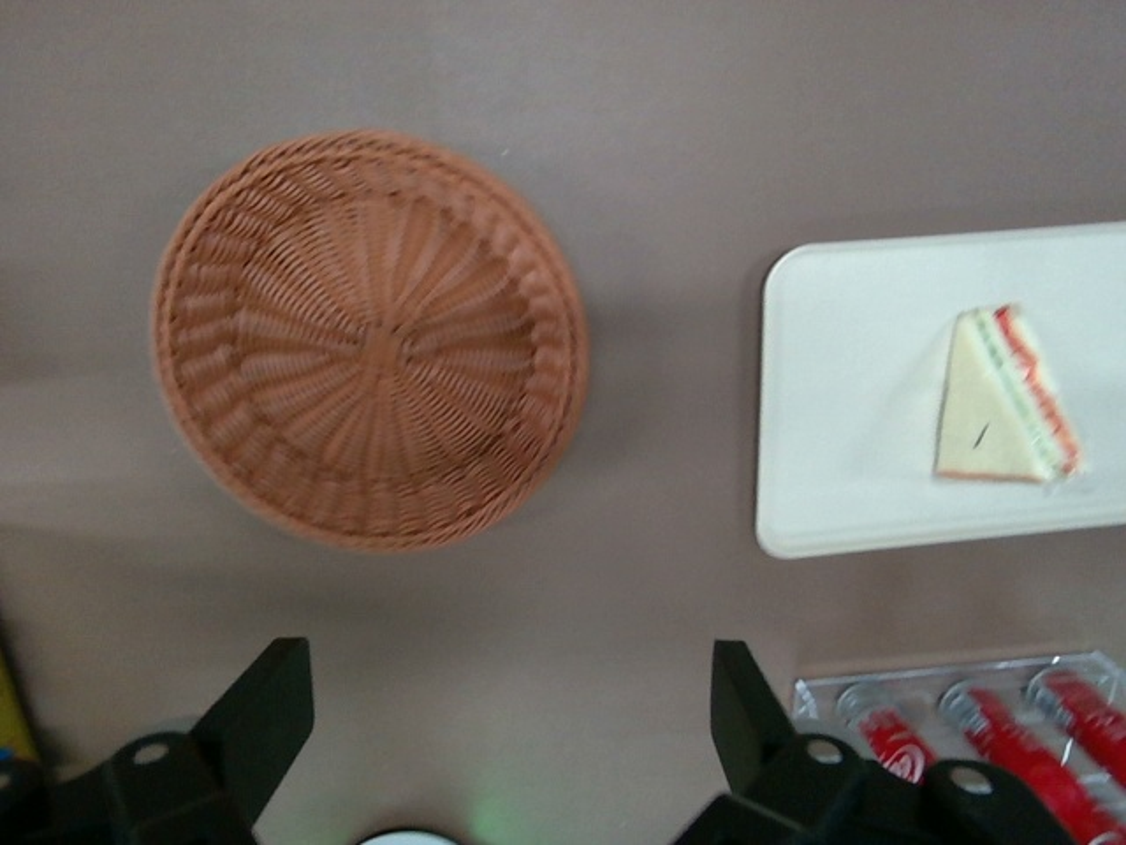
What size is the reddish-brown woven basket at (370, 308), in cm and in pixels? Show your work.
Physical span ~ 28.6 cm
Opposite edges: (155, 340), (586, 340)
Apparent span = 586 - 155 = 431 px
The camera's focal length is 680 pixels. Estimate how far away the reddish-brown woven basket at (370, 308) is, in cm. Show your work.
Distance from the camera = focal length * physical span / apparent span = 680 * 28.6 / 431 = 45.1 cm
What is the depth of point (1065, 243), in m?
0.53
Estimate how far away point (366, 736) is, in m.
0.64
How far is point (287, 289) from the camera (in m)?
0.48
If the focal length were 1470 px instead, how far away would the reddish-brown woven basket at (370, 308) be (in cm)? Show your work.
Distance from the camera = focal length * physical span / apparent span = 1470 * 28.6 / 431 = 97.5 cm
